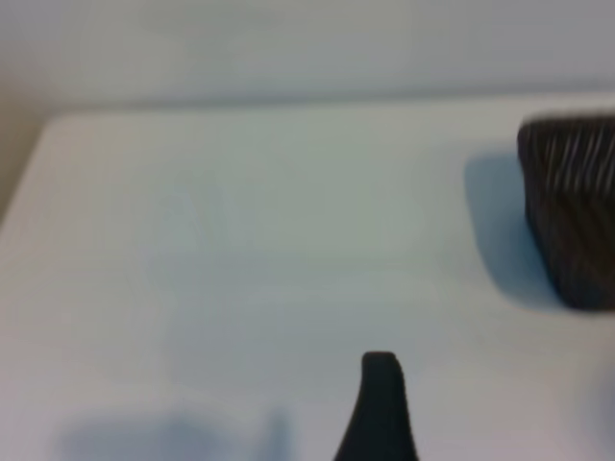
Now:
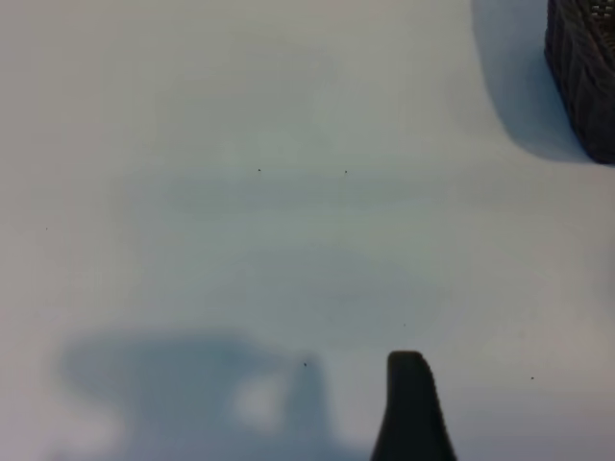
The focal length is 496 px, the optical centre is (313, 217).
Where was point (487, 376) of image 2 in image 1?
out of view
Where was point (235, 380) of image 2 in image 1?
out of view
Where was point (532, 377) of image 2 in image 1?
out of view
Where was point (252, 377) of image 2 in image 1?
out of view
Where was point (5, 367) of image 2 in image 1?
out of view
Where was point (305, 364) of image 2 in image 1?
out of view
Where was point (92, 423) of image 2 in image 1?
out of view
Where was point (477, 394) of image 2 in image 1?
out of view
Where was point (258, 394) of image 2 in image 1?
out of view
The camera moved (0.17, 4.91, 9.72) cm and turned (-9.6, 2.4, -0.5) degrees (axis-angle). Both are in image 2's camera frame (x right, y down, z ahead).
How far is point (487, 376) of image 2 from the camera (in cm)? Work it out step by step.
Same point in image 1: out of view, so can't triangulate
Depth by eye ≈ 29.3 cm
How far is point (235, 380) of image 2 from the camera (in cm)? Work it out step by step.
Same point in image 1: out of view, so can't triangulate
Depth by eye ≈ 28.9 cm
